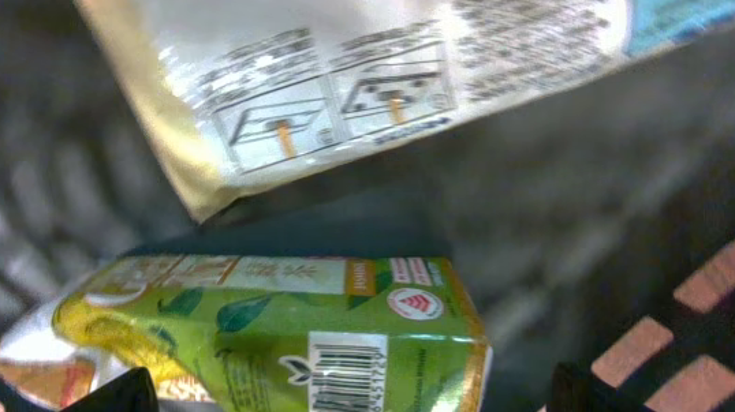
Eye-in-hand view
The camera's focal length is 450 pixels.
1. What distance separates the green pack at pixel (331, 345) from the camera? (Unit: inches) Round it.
4
